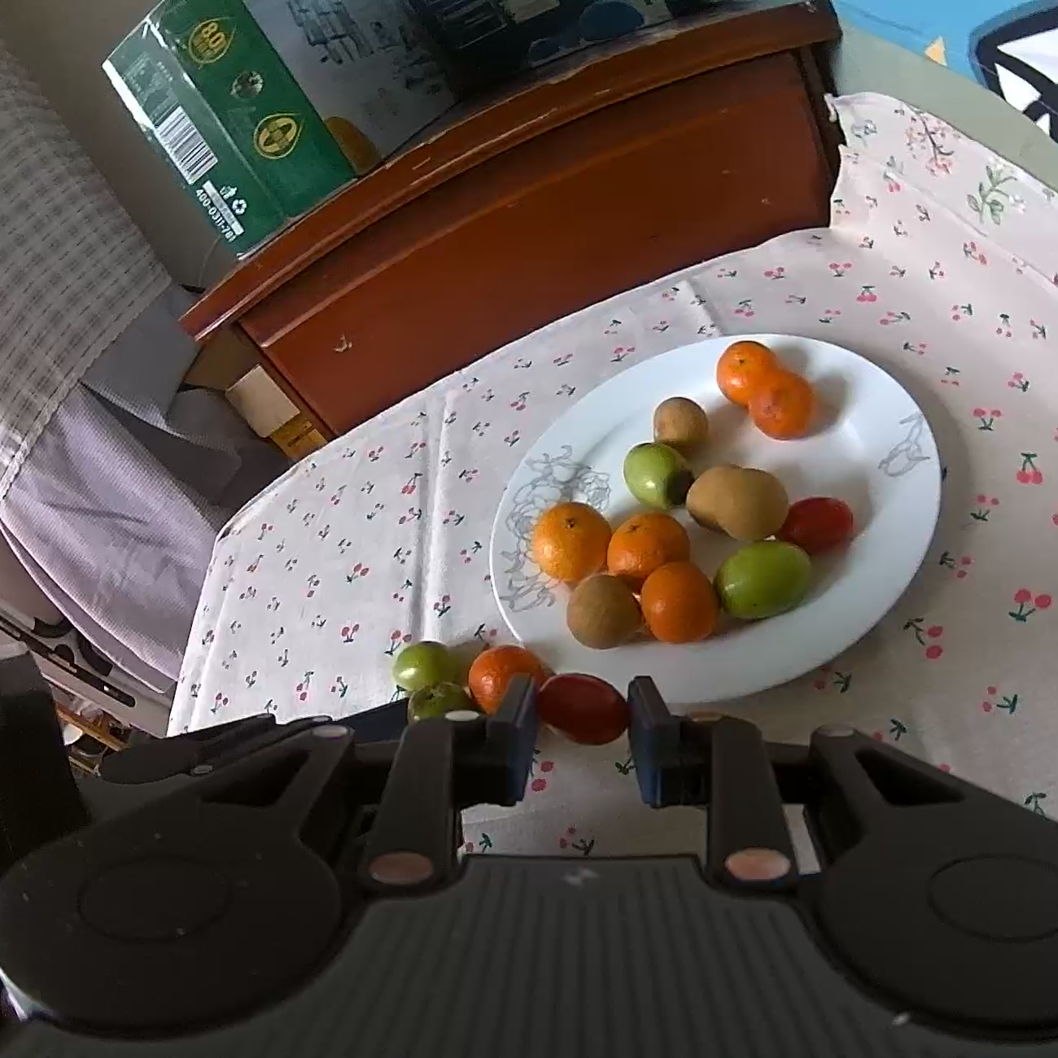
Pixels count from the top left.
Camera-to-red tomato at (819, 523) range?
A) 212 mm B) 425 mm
A
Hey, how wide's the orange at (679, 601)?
26 mm.
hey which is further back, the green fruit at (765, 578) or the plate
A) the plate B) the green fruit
A
